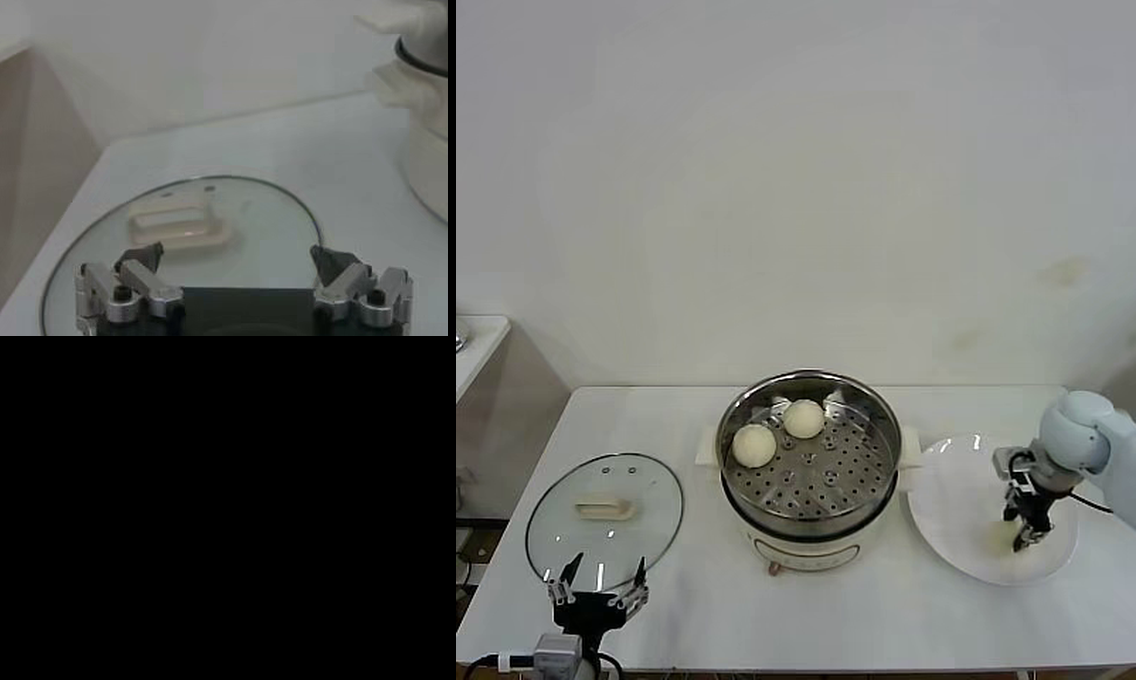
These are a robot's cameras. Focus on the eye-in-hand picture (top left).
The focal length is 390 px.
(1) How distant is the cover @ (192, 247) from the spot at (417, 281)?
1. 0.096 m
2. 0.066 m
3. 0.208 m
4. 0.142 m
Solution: 3. 0.208 m
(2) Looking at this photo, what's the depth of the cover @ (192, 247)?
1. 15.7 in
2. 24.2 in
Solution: 1. 15.7 in
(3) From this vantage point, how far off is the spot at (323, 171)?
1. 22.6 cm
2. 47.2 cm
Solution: 2. 47.2 cm
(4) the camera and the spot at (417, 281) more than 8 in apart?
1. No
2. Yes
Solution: 2. Yes
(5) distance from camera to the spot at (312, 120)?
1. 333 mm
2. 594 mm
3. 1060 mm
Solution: 2. 594 mm
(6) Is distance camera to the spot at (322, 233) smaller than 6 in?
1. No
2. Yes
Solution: 1. No
